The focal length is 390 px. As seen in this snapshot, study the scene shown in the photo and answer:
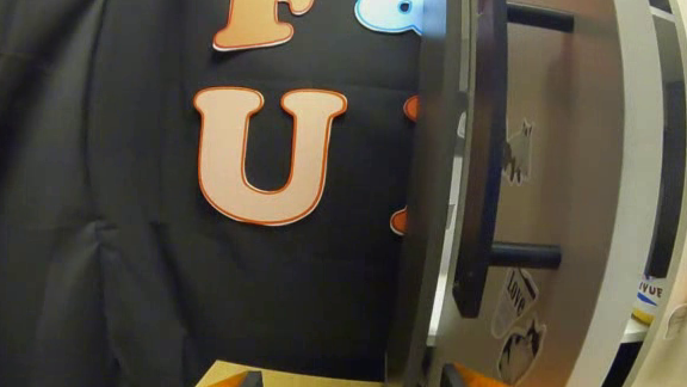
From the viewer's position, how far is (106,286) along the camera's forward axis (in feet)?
2.395

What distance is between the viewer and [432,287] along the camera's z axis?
1.050ft

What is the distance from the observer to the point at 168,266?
0.819 m

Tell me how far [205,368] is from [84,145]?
693 millimetres

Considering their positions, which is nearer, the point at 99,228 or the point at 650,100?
the point at 650,100

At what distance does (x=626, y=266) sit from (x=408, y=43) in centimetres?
74.4

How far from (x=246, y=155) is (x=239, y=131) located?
0.058m

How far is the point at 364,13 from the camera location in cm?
74.0

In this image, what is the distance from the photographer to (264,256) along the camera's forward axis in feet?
2.576

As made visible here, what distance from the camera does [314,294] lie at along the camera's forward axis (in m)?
0.788

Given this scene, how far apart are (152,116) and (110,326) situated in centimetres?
57.1

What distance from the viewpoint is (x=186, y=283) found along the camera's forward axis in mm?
809

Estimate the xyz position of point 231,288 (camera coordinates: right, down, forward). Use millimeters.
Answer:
(-249, 239, 799)

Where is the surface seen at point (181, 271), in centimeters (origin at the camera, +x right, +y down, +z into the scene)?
(-37.3, 20.2, 80.6)

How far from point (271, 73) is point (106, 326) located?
0.762 metres

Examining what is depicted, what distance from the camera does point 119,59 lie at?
2.318ft

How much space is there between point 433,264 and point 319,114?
0.510 metres

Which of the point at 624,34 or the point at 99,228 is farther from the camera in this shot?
the point at 99,228

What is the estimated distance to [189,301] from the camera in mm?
817

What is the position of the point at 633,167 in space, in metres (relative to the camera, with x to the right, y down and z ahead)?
(0.090, -0.010, 0.093)
